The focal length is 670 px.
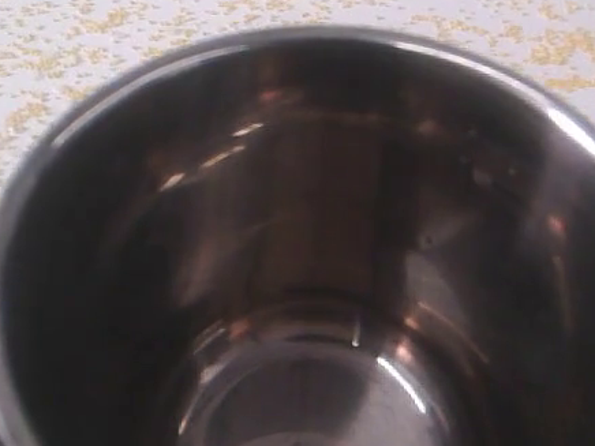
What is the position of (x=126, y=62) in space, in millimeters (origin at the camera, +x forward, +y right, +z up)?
(228, -59, 55)

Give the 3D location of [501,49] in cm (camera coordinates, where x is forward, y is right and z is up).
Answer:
(22.7, 7.0, 6.0)

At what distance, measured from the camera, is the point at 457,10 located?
241 mm

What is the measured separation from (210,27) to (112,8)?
40 mm

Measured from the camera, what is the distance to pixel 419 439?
0.076m

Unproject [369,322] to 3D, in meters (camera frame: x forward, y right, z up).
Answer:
(0.136, 0.014, -0.020)

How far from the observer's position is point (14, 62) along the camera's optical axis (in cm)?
22.9

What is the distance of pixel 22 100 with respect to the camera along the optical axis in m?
0.217

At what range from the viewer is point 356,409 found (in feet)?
0.270

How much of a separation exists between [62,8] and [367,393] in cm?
21.4

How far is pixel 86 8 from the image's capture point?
247 mm

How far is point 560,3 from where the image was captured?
242mm

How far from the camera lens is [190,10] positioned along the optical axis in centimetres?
24.5

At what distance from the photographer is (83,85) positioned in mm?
221
